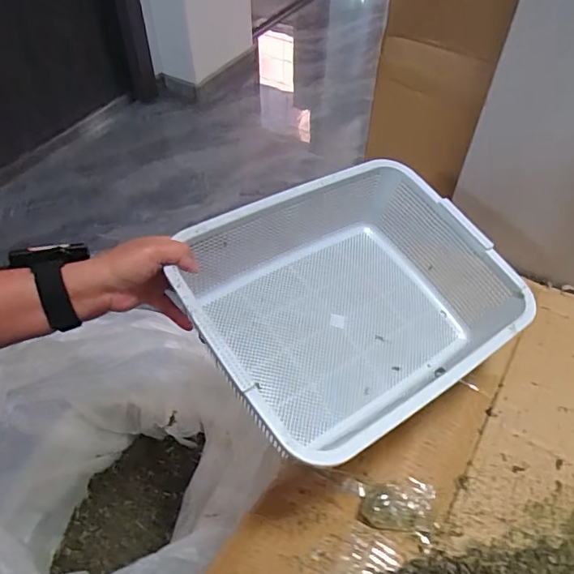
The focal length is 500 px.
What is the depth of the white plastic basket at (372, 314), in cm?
55.5
